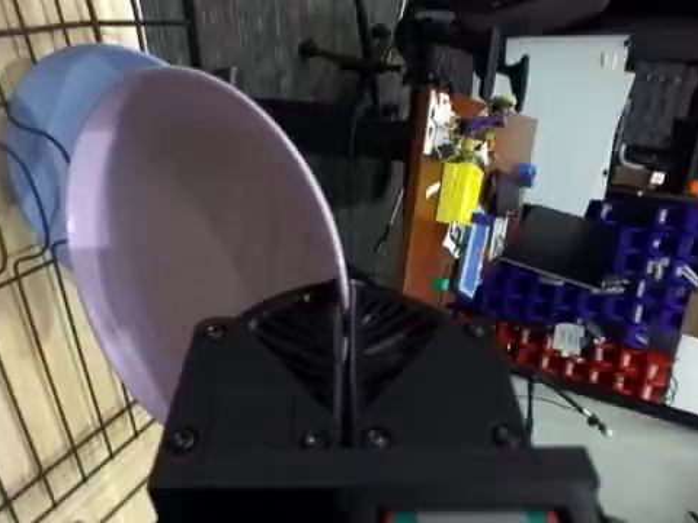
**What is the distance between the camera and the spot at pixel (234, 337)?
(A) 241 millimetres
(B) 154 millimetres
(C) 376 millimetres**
B

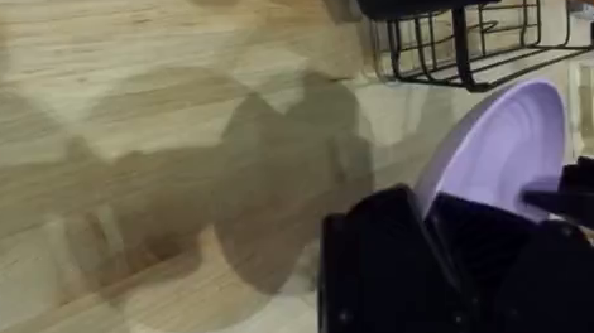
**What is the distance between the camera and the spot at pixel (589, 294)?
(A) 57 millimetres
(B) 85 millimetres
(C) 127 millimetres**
C

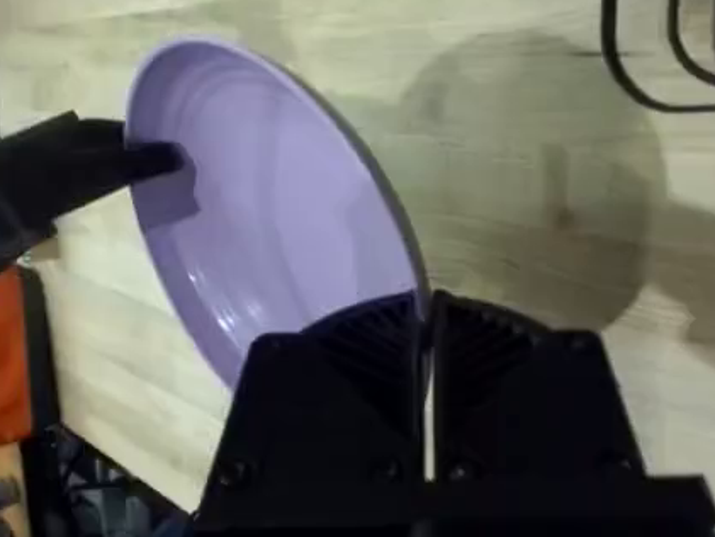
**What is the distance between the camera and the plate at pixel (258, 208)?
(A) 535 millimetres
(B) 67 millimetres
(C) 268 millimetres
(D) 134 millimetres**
C

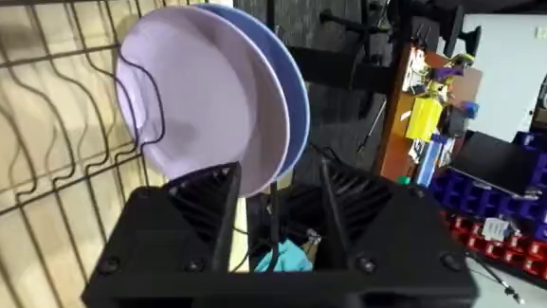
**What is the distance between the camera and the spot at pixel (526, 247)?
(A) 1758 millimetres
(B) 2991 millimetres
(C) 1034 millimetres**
B

